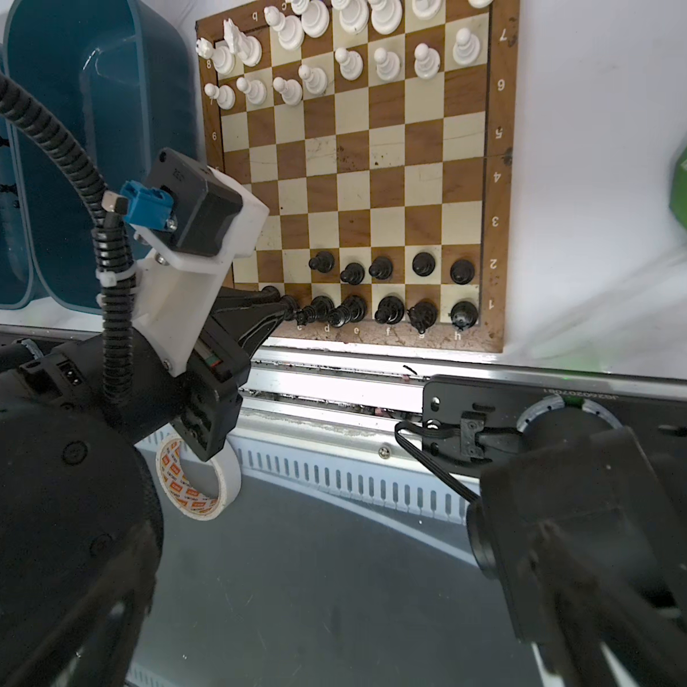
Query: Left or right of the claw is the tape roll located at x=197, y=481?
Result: Left
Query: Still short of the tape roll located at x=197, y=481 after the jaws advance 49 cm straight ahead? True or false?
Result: False
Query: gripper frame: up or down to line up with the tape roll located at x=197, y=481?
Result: Down
